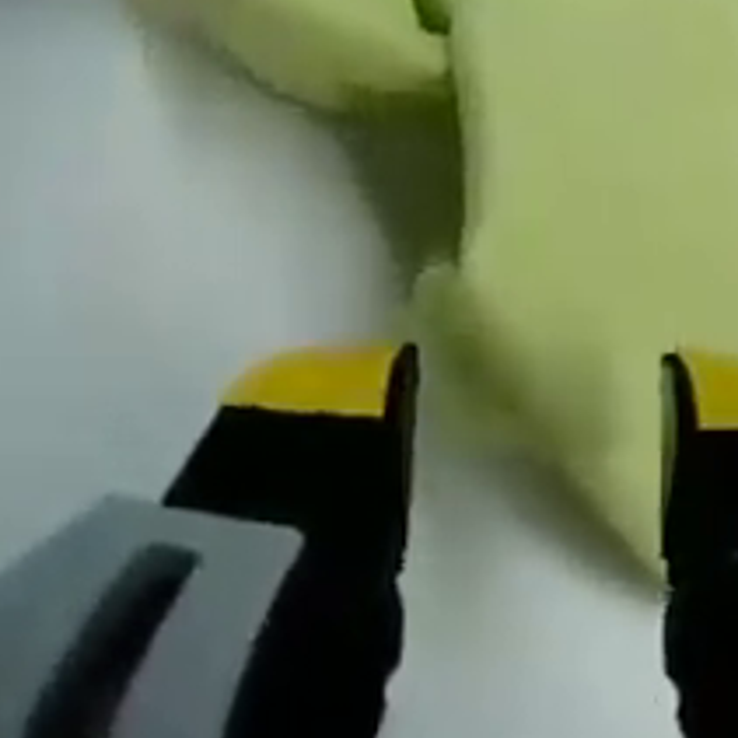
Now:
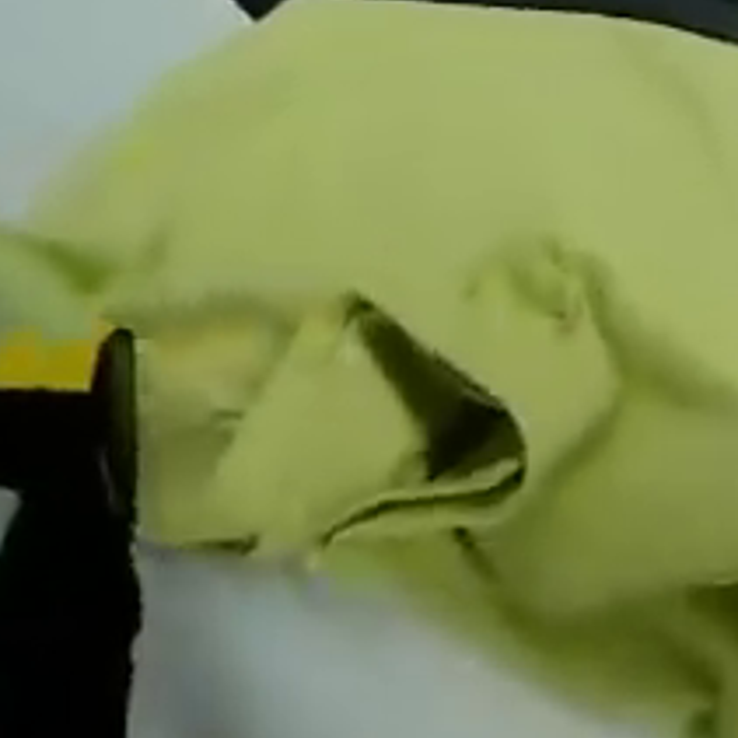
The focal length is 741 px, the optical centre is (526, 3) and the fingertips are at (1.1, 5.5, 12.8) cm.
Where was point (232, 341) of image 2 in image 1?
[539, 52]
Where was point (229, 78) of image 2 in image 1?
out of view
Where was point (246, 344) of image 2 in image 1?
[549, 55]
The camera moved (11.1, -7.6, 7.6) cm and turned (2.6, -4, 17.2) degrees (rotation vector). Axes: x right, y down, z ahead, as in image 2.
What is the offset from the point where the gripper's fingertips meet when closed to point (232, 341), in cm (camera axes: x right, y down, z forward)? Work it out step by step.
In image 1: (539, 52)
Lens distortion: too large to triangulate
Depth by eye ~ 15.7 cm
Right of the camera ~ -7.2 cm
Down from the camera ~ 8.2 cm
Offset = (right, down, depth) - fingertips = (-7.2, 8.2, 15.7) - (1.1, 5.5, 12.8) = (-8.3, 2.7, 2.9) cm
If I closed now, would that point be between the fingertips? no
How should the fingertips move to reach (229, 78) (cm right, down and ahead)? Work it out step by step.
In image 1: out of view, so can't triangulate
Depth by eye ~ 22.9 cm
Right of the camera ~ -9.8 cm
Down from the camera ~ 2.5 cm
Offset = (right, down, depth) - fingertips = (-9.8, 2.5, 22.9) - (1.1, 5.5, 12.8) = (-10.9, -3.0, 10.1) cm
If I closed now, would that point be between the fingertips? no
